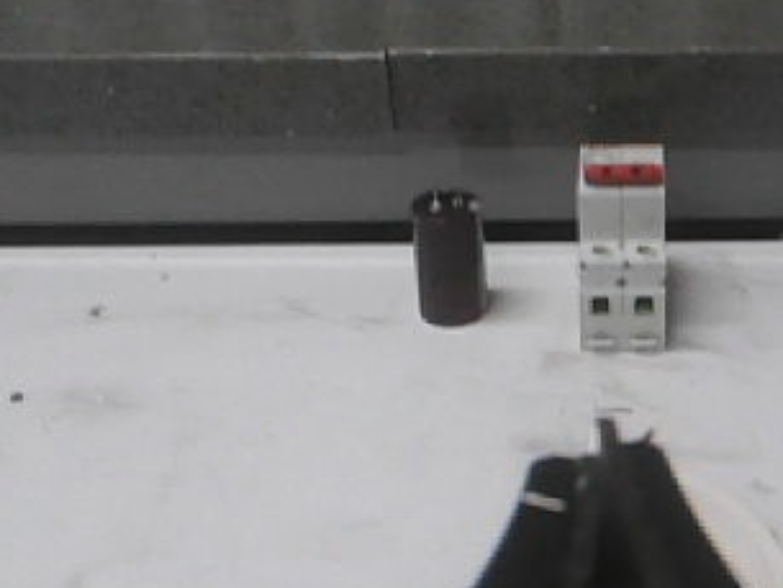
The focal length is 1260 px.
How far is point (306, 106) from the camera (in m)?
0.57
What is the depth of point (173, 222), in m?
0.61
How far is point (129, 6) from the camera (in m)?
0.62
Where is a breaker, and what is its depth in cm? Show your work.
Position in the image: (619, 181)
Edge pixels: (622, 145), (622, 347)
Span in the image = 347 - 145 = 202 px
Physical span ≈ 8.2 cm
Distance from the camera = focal length · physical span / span in the image = 1260 · 8.2 / 202 = 51.1 cm
